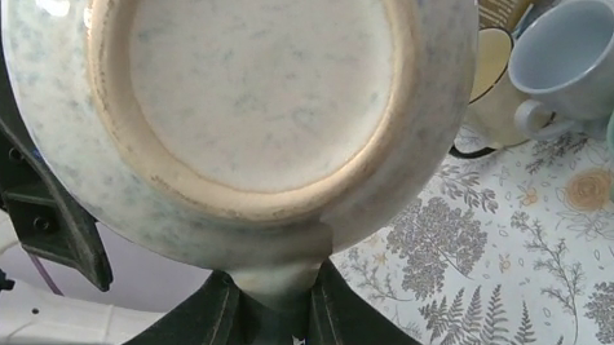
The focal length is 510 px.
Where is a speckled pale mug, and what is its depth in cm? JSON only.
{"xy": [241, 51], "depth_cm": 8.0}
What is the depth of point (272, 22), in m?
0.079
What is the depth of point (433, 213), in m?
0.552
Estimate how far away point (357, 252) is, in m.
0.624
